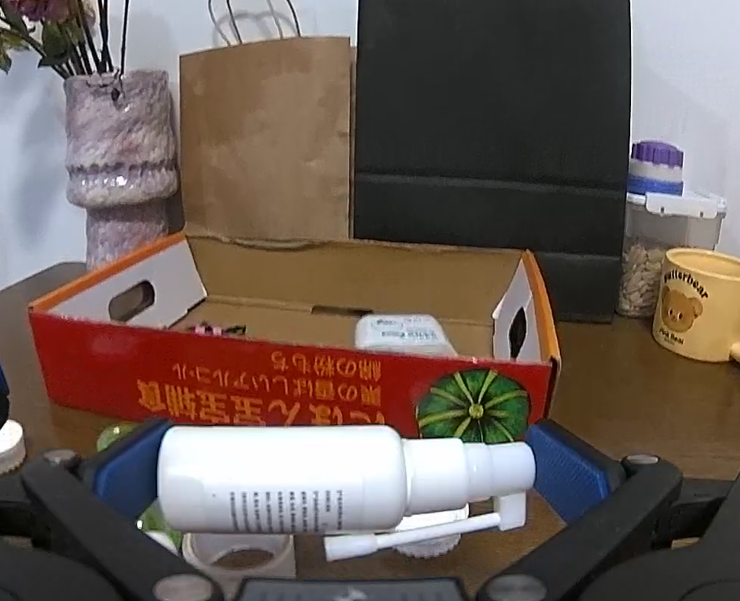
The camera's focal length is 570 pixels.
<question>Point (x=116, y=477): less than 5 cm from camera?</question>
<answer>no</answer>
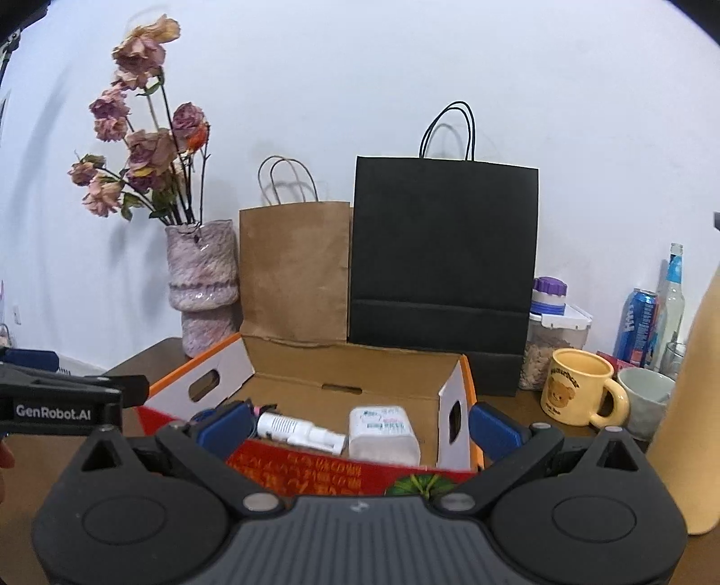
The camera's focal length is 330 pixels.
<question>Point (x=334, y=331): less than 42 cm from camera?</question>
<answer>no</answer>
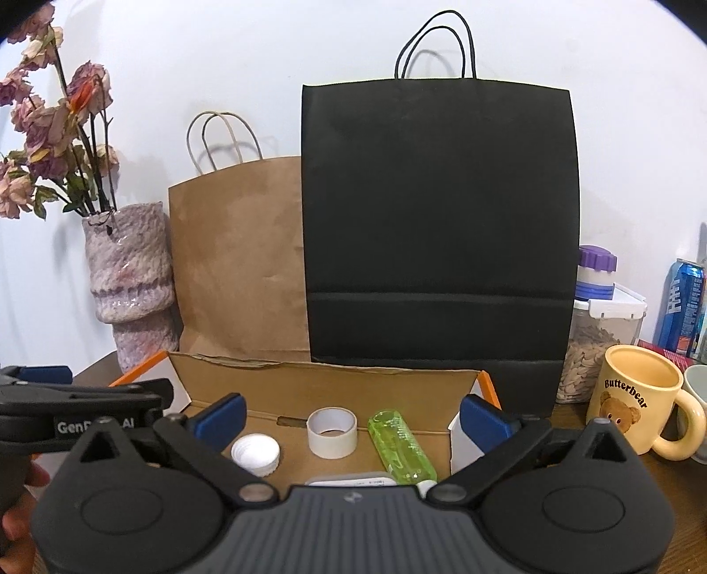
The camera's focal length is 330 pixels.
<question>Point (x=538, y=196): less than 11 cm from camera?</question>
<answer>no</answer>
